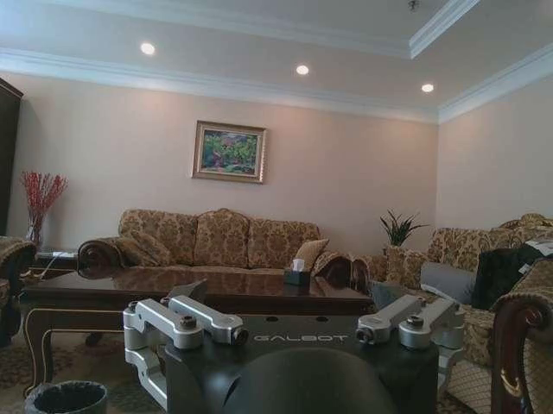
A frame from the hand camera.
Which sits further from the lens, the spot at x=81, y=91 or the spot at x=23, y=254? Tell me briefly.

The spot at x=81, y=91 is the more distant one.

Which lies at a shorter distance from the camera: the spot at x=317, y=205 or the spot at x=186, y=228? Tell me briefly.

That would be the spot at x=186, y=228.

Is the spot at x=265, y=186 further back in the scene than the spot at x=101, y=243? (yes/no)

yes

I need the actual distance from the spot at x=502, y=369 to the spot at x=81, y=91, not the on-screen one. Tell me briefly.

Roughly 4.20 m in a straight line.

What distance separates the spot at x=502, y=369 from the camera? Tell me briefly.

The spot at x=502, y=369 sits about 1.41 m away.

